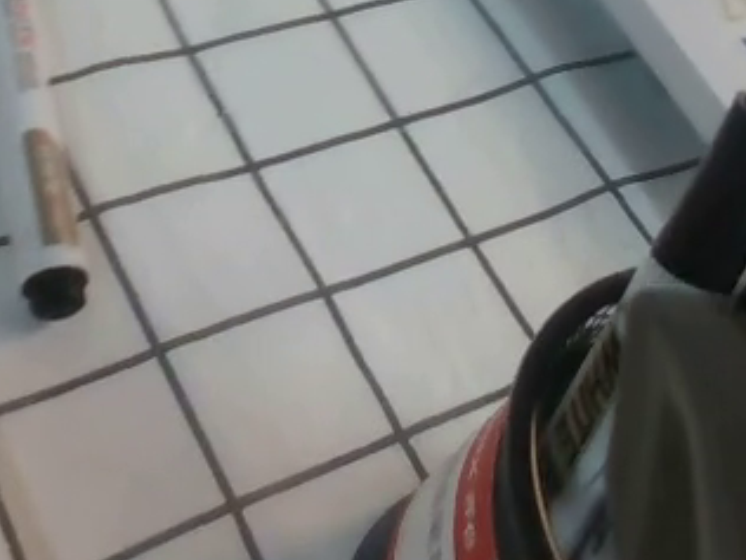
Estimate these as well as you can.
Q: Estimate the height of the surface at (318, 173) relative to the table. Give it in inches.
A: The surface at (318, 173) is 0.0 inches above the table.
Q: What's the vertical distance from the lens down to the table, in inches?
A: The camera is 11.7 inches above the table.
